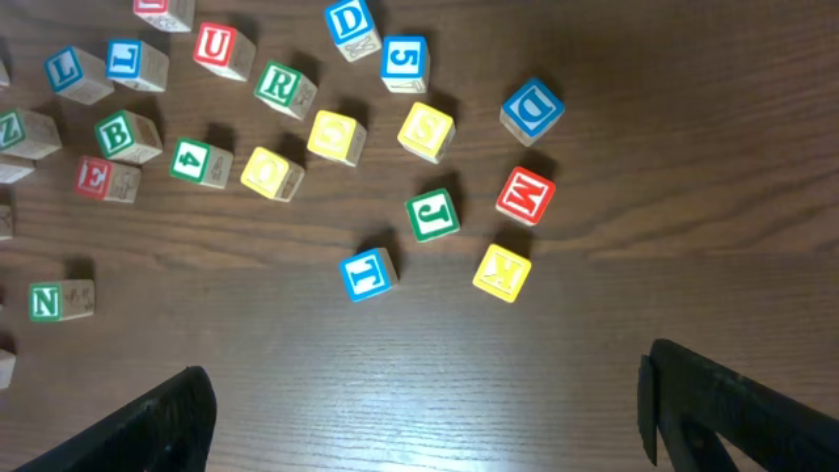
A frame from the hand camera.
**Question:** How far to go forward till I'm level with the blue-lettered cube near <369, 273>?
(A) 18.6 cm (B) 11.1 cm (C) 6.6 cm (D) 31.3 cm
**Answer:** (A) 18.6 cm

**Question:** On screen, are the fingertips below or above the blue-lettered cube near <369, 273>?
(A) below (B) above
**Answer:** (A) below

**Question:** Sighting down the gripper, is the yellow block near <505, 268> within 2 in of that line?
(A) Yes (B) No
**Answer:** (B) No

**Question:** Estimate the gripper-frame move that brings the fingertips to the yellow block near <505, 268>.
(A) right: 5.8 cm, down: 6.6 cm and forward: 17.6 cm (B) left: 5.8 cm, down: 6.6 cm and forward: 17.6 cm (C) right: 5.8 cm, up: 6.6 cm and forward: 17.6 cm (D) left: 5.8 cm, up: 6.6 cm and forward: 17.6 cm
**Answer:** (A) right: 5.8 cm, down: 6.6 cm and forward: 17.6 cm

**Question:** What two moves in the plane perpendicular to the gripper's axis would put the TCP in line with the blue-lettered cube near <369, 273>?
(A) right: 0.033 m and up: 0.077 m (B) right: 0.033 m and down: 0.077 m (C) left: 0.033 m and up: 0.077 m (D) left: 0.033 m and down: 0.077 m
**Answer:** (D) left: 0.033 m and down: 0.077 m

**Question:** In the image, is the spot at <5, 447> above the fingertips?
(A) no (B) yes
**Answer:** (A) no

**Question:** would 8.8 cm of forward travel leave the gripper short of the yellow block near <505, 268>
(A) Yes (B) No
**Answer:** (A) Yes

